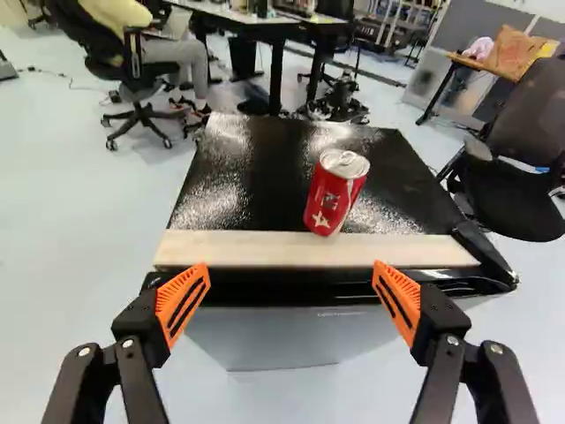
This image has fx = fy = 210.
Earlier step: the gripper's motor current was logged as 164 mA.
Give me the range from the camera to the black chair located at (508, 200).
around 1.00 metres

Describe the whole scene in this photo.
A red can stands on a glossy black surface with a pale strip along its near edge, framed by two gripper fingers with orange pads. Behind it is a workspace with a pale floor, desks, black office chairs and a person sitting at the upper left.

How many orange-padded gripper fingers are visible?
There are two orange-padded gripper fingers.

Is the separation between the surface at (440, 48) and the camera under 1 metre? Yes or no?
no

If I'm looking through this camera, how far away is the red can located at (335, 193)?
around 0.23 metres

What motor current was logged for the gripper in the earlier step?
164 mA

